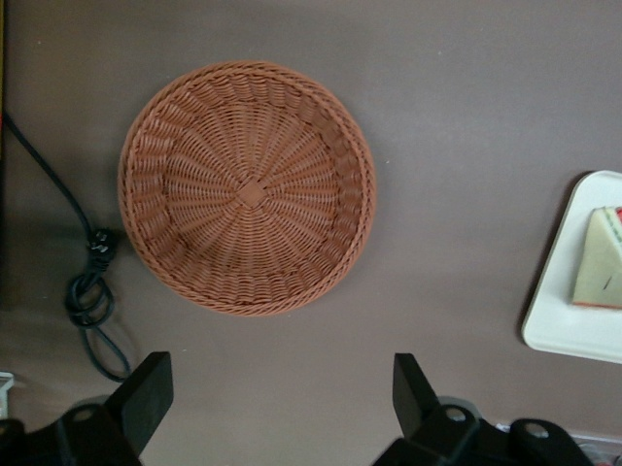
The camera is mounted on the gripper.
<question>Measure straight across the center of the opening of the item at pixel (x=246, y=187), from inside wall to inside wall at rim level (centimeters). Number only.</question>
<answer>27</answer>
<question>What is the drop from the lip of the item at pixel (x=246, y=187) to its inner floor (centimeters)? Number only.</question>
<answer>4</answer>
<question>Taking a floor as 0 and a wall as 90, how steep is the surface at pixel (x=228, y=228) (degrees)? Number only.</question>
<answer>1</answer>
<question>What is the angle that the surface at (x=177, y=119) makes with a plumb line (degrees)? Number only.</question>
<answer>29</answer>
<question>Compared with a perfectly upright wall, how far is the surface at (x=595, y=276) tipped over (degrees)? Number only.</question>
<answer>75</answer>
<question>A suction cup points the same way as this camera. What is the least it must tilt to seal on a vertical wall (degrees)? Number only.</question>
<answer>76</answer>
